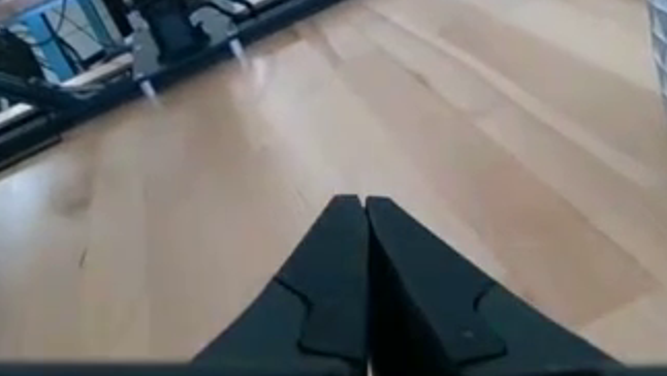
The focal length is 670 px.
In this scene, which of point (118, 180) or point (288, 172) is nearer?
point (288, 172)

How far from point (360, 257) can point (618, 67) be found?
16.30 inches

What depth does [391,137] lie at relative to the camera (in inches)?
18.62

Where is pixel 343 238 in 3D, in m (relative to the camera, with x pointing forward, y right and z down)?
(0.089, 0.001, 0.006)

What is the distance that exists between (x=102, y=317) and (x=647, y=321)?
0.309 m

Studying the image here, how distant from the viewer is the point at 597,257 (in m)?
0.323

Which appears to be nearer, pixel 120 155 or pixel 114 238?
pixel 114 238

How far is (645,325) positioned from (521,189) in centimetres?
11.3

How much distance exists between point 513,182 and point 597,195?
0.157 feet

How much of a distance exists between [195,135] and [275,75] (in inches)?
4.02

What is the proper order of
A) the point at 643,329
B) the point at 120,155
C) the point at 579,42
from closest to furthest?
the point at 643,329
the point at 579,42
the point at 120,155

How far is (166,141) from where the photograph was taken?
0.609 meters

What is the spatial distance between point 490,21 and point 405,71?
9.0 cm

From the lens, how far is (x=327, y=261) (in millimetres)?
81

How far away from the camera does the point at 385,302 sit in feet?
0.279

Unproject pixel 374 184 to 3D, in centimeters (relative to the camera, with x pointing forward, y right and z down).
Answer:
(43.3, 2.6, -0.3)

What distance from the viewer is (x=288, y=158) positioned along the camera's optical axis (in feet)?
1.652

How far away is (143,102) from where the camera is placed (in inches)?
28.15

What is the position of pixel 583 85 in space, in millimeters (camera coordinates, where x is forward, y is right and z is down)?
(440, 163, -68)

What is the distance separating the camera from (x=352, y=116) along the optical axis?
0.518m

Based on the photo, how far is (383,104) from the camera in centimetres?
51.6

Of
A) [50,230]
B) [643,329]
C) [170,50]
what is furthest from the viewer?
[170,50]
